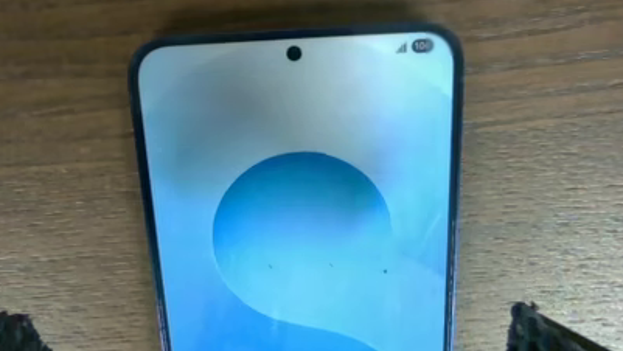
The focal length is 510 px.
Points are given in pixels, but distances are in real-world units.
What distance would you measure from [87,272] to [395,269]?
0.267ft

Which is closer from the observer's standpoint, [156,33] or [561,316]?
[156,33]

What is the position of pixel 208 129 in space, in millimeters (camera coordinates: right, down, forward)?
(-24, -11, 116)

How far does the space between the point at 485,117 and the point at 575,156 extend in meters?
0.03

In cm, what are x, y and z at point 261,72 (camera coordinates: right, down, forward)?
(-1.1, -2.3, 11.3)

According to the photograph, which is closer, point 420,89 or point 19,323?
point 19,323

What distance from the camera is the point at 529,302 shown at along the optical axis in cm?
14.4

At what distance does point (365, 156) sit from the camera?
0.12 metres

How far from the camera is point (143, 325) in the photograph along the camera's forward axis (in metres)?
0.14

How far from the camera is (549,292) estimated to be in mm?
143

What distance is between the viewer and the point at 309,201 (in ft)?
0.40

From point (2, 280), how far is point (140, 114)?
64mm

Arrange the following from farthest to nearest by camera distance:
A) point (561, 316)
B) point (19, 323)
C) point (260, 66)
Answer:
point (561, 316) > point (260, 66) > point (19, 323)

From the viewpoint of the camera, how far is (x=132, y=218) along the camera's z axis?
0.13 meters

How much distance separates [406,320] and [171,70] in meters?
0.09

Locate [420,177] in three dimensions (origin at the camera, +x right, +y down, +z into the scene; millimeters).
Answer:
(25, 0, 122)

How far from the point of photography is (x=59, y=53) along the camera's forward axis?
0.12 metres

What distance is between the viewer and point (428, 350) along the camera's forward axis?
5.30 inches

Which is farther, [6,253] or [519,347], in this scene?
[6,253]

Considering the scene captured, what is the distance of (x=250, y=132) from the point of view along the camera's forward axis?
11.6 centimetres

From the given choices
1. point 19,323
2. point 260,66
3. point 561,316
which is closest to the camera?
point 19,323

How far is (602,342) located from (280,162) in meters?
0.11

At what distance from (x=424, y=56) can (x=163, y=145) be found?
6.3 centimetres
